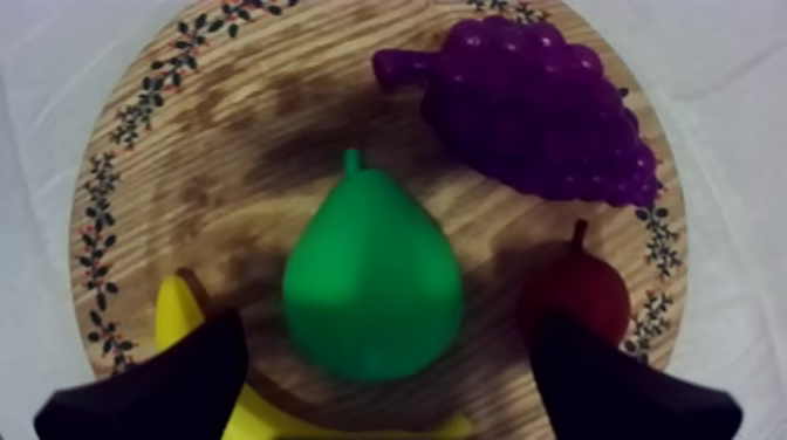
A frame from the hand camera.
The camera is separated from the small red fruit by 15.8 centimetres.
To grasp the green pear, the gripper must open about 6.3 centimetres.
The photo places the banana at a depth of 16.8 centimetres.
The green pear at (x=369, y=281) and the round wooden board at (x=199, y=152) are 10.8 centimetres apart.
